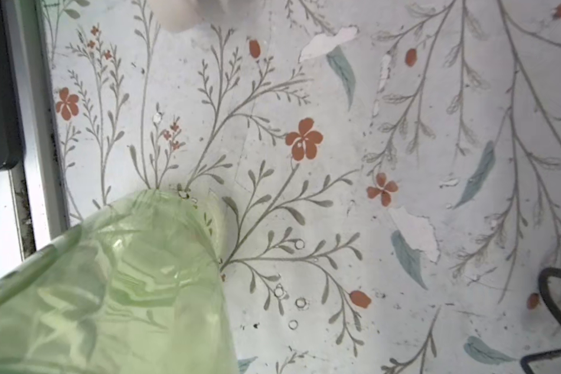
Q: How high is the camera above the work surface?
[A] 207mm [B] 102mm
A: A
